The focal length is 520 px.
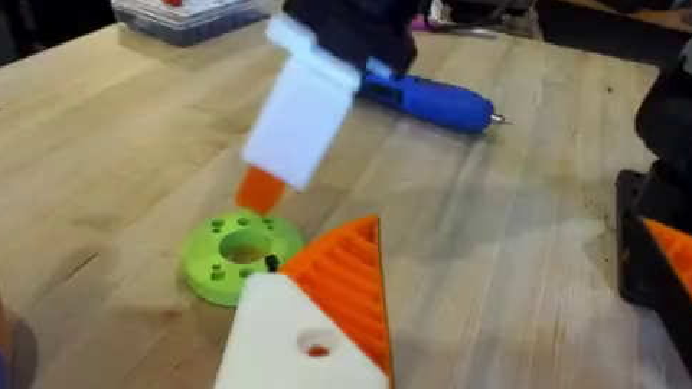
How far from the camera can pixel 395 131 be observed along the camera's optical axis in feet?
1.947

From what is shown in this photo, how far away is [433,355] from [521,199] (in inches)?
8.59

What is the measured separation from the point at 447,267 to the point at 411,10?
21.4 cm

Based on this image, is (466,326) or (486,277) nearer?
(466,326)

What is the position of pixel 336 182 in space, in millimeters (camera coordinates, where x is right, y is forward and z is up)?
(-8, 505, 11)

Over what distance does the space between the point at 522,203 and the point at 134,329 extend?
34.9cm

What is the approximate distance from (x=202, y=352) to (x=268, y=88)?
0.395 meters

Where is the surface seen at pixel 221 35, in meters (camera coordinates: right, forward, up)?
(-0.179, 0.790, 0.231)

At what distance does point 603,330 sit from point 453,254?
0.415ft

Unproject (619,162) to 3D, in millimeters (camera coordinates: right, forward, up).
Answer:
(309, 574, 37)

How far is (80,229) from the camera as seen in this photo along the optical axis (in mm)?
427

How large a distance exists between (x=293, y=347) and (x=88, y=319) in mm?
294

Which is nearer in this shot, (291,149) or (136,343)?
(291,149)

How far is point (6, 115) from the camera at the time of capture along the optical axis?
1.846ft

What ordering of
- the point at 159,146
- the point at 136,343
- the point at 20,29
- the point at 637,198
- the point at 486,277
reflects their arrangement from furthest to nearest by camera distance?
the point at 20,29 → the point at 159,146 → the point at 637,198 → the point at 486,277 → the point at 136,343

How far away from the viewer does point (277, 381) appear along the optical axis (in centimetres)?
10.2

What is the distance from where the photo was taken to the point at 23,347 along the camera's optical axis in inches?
13.18

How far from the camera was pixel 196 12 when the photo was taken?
0.750 meters

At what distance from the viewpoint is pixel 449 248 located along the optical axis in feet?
1.427

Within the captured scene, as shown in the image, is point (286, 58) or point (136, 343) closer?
point (136, 343)

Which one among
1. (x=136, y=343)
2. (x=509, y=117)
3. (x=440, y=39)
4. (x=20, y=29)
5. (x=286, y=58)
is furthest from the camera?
(x=20, y=29)

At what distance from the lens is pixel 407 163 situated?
54.0cm

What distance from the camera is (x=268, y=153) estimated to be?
0.286 m
